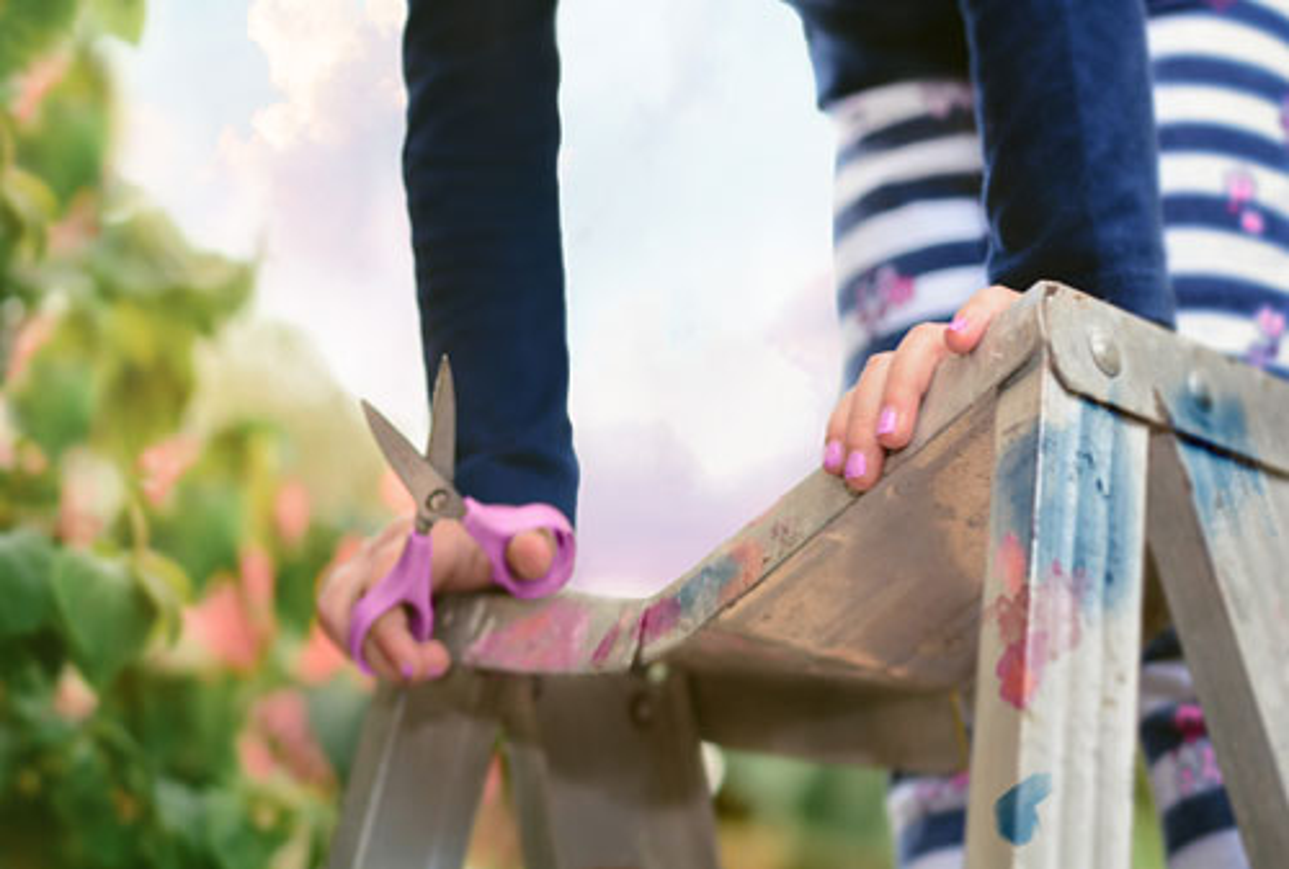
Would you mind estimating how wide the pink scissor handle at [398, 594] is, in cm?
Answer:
2.8 centimetres.
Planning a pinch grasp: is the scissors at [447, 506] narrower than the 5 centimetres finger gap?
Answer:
Nope.
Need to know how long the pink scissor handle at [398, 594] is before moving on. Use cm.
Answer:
6.1 centimetres.
